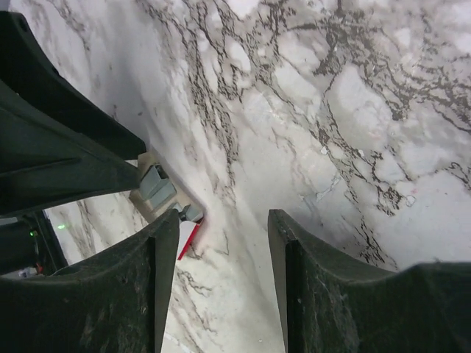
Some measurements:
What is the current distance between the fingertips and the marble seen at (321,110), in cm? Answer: 7 cm.
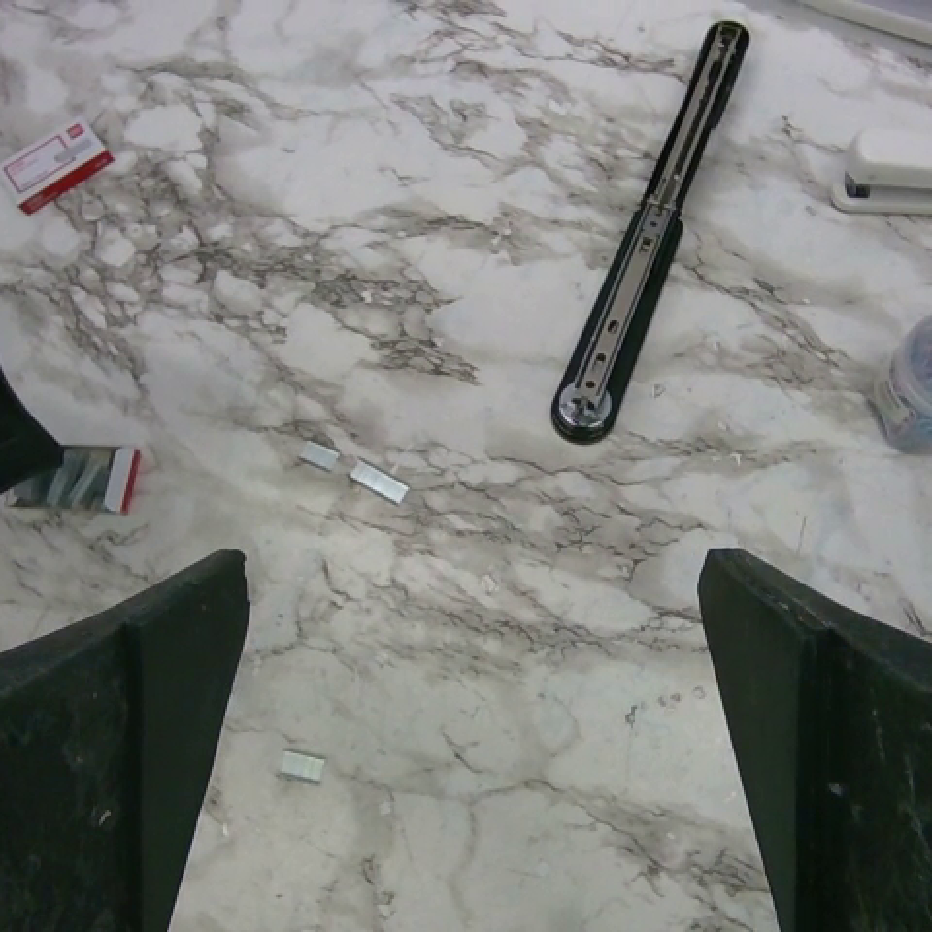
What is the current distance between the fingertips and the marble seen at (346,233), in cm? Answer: 38 cm.
